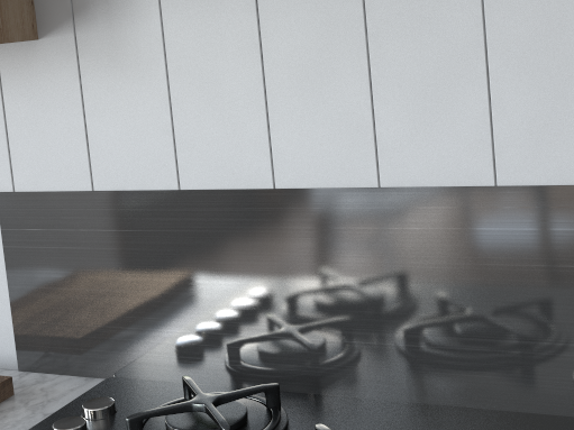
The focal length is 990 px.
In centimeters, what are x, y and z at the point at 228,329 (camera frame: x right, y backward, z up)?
(-8, -146, -16)

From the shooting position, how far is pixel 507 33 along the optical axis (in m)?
1.20

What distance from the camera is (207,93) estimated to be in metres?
1.39

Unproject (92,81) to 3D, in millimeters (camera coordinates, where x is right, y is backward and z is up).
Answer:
(-291, -1463, 199)

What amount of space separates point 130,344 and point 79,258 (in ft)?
0.50

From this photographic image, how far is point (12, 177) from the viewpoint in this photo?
1.57m

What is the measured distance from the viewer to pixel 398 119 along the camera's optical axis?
128 cm

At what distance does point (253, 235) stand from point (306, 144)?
157mm

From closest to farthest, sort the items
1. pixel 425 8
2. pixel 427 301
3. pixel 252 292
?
pixel 425 8, pixel 427 301, pixel 252 292

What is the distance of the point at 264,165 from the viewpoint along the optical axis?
138 cm

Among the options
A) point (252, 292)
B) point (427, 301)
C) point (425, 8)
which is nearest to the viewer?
point (425, 8)

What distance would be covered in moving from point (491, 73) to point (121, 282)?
65 centimetres

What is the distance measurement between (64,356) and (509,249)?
0.74 metres

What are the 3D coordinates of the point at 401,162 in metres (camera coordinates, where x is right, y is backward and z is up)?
(0.15, -1.30, 0.07)

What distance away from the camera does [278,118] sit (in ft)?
4.44

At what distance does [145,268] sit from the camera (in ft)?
4.91

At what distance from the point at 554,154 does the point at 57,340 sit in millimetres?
832

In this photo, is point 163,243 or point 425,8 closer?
point 425,8

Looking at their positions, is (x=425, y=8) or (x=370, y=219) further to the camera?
(x=370, y=219)

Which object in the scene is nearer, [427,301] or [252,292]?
[427,301]

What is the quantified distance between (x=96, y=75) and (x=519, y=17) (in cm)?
63

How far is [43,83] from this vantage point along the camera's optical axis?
4.92 feet

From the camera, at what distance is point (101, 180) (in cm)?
150
